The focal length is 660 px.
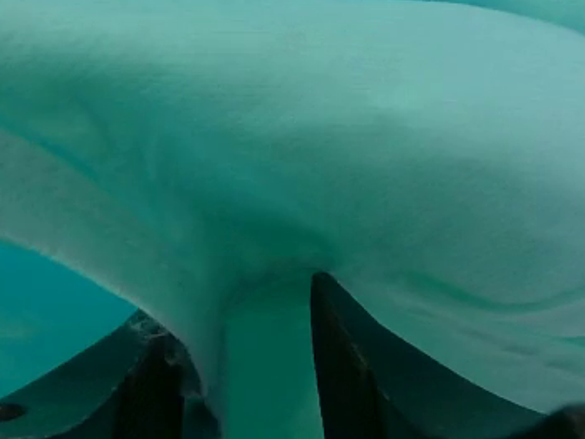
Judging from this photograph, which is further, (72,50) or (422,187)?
(422,187)

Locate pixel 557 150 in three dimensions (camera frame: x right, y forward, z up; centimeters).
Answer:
(5.1, 12.9, 1.3)

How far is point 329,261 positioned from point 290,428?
3.6 cm

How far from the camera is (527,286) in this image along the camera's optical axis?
5.29 inches

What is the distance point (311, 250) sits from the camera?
123 mm

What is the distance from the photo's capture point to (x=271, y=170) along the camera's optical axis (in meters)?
0.11

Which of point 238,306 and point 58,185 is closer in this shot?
point 58,185

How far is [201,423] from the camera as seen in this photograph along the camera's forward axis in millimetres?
124

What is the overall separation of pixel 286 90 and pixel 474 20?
0.05 meters

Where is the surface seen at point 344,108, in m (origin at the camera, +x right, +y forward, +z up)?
(0.009, 0.112, 0.019)

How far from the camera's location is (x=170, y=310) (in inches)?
4.27

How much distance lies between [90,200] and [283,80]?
0.04m

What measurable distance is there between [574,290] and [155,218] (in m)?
0.09

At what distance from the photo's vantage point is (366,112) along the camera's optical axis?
11.4 cm

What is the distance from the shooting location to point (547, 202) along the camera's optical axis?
0.13 m

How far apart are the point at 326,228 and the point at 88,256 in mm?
42

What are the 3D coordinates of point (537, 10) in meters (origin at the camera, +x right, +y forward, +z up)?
(0.054, 0.145, 0.046)

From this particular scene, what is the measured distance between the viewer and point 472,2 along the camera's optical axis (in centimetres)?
13.7

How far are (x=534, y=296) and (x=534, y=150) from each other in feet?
0.10

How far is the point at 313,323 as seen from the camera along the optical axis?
130mm

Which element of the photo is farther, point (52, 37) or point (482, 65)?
point (482, 65)
